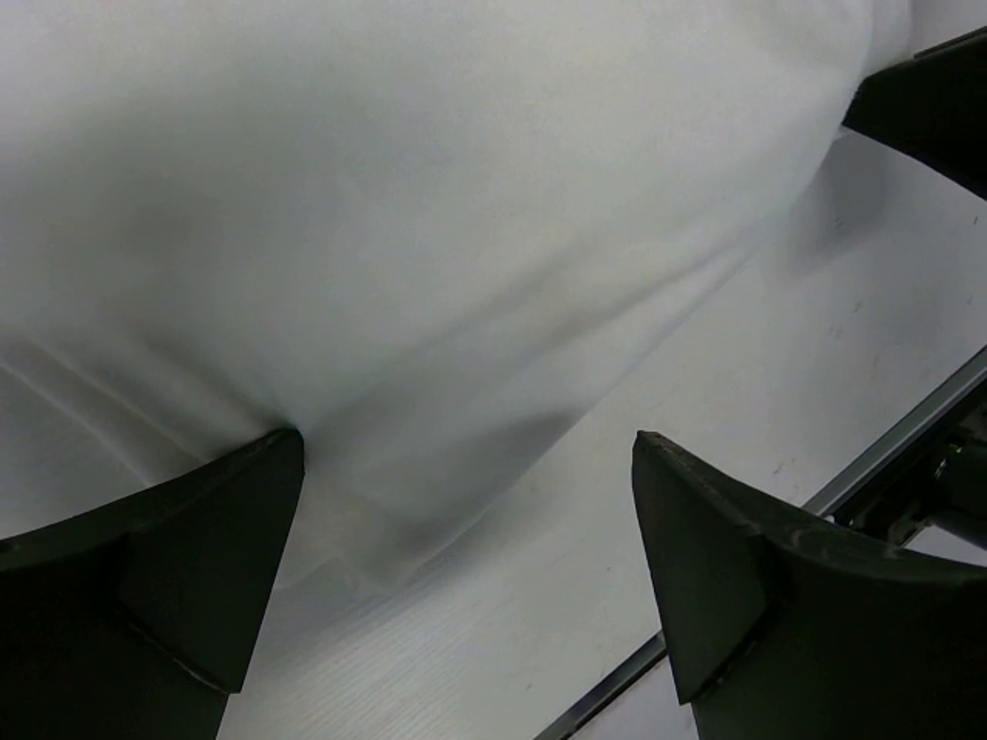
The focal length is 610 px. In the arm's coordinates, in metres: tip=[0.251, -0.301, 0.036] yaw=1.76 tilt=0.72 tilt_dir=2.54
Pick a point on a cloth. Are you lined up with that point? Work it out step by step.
Cloth: at (392, 230)
Going straight down, the gripper lands at: (420, 410)
Error right in the picture ≈ -0.004 m
Error up in the picture ≈ 0.049 m
Picture right, in the arm's axes = (cos(yaw), sin(yaw)) = (cos(1.76), sin(1.76)) = (-0.188, 0.982)
Picture up, in the arm's axes = (-sin(yaw), cos(yaw)) = (-0.982, -0.188)
Move = error right × picture right + error up × picture up = -0.004 × (-0.188, 0.982) + 0.049 × (-0.982, -0.188) = (-0.047, -0.013) m
New position = tip + move = (0.251, -0.301) + (-0.047, -0.013) = (0.204, -0.314) m
Distance to move = √((-0.047)² + (-0.013)²) = 0.049 m
Lined up (within 0.02 m)? 0.049 ≥ 0.02, so no
